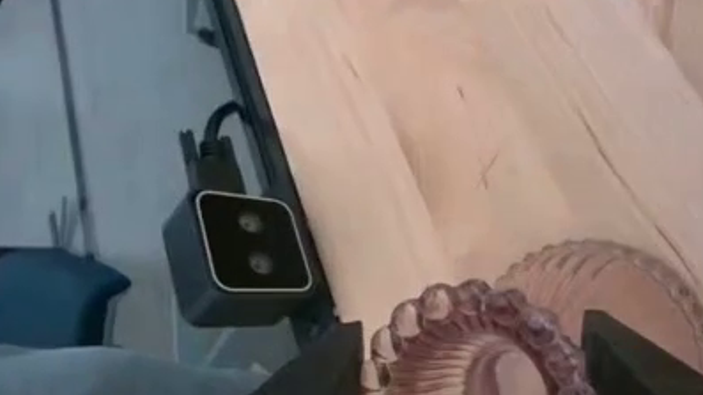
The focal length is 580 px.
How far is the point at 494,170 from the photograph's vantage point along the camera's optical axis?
0.184 metres

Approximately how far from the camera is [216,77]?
1.678 meters

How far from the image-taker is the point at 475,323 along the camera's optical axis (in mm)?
95

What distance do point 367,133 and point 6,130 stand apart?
2.972 m

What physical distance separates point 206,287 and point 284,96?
9.6 centimetres

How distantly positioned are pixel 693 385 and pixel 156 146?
1.907 metres

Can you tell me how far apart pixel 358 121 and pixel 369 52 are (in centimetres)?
2.7

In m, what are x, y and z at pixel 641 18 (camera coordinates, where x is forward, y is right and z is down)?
(0.159, 0.082, -0.051)

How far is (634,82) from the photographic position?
157 mm

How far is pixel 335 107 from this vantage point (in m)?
0.237

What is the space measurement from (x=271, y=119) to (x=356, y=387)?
19.3 centimetres

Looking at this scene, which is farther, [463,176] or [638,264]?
[463,176]

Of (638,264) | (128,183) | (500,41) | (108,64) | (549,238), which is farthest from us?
(108,64)

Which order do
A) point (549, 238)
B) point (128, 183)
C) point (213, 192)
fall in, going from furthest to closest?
point (128, 183) > point (213, 192) > point (549, 238)

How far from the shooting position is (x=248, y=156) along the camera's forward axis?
26.9cm

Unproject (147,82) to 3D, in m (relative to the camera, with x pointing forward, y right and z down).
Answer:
(1.938, -0.643, -0.363)

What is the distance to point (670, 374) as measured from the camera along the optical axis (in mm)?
73

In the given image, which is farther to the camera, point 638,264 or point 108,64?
point 108,64

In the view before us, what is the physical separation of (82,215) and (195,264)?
7.043 ft

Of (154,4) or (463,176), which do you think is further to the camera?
(154,4)

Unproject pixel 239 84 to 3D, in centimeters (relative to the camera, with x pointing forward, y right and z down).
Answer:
(28.1, -5.1, -5.2)

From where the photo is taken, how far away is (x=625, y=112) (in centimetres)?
15.8

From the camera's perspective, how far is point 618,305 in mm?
149
